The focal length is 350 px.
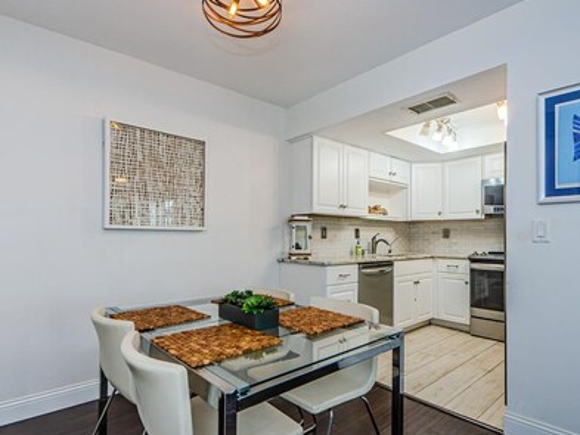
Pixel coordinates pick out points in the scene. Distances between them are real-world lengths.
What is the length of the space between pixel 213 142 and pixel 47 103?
4.27ft

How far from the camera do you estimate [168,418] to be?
1.06m

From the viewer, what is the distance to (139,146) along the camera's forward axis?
278 cm

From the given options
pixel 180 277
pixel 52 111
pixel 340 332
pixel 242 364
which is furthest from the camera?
pixel 180 277

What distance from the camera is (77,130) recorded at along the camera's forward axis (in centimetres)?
254

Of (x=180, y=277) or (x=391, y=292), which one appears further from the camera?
(x=391, y=292)

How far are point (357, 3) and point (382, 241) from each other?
3445mm

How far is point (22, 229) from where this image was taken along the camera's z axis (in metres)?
2.29

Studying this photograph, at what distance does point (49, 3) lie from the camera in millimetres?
2165

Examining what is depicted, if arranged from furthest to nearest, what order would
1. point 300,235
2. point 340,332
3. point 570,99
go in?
point 300,235, point 570,99, point 340,332

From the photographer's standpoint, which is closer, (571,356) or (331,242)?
(571,356)

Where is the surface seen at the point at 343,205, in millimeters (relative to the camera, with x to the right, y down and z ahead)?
(586, -128, 3961)

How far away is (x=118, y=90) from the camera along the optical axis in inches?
108

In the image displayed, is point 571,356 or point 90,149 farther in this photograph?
point 90,149

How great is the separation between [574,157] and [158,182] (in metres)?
2.80

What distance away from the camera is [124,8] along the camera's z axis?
221 centimetres

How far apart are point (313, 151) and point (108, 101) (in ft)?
6.36

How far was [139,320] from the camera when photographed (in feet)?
5.80

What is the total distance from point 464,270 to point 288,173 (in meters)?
2.50

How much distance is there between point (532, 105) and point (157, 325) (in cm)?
242

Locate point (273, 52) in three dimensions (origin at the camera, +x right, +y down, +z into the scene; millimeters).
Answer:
(-131, -1264, 2715)

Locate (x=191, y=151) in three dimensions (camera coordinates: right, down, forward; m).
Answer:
(-0.88, -0.58, 3.10)

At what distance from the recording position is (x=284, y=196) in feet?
12.8
